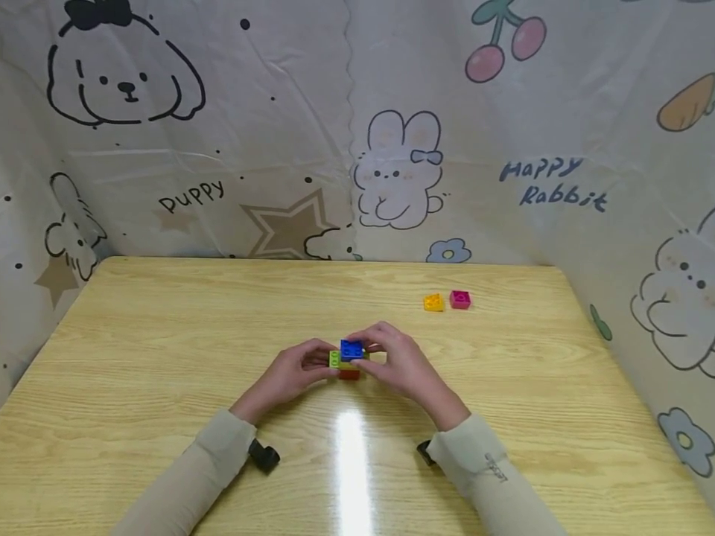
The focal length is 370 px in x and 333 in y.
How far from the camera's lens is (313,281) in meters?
0.760

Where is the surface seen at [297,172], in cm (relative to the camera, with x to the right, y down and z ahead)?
(-10.7, -18.9, 64.5)

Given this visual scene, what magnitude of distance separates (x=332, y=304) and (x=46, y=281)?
50.8 cm

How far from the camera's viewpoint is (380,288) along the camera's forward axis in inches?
29.76

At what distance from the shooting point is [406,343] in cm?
50.5

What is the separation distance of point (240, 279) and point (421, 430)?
1.515 feet

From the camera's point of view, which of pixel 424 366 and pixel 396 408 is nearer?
pixel 424 366

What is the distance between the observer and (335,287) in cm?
75.0

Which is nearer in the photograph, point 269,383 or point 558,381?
point 269,383

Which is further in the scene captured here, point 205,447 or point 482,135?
point 482,135

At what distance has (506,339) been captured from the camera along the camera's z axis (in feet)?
2.247

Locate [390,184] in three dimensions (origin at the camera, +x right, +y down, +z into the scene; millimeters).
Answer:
(58, -171, 681)

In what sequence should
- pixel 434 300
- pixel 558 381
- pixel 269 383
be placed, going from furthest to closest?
pixel 434 300
pixel 558 381
pixel 269 383

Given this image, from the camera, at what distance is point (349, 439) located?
53.0 centimetres

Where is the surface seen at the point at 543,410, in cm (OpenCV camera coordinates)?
(28.4, 24.5, 59.8)

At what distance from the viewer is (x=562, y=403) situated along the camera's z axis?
60.8cm

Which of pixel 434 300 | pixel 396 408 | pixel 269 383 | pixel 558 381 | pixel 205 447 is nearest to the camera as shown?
pixel 205 447

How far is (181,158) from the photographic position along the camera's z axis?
24.41 inches

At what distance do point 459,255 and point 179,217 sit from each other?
594 mm

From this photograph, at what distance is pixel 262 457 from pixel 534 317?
0.551 meters

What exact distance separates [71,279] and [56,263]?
5.9cm

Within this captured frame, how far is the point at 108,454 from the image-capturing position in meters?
0.479

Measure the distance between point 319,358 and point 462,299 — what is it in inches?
12.17
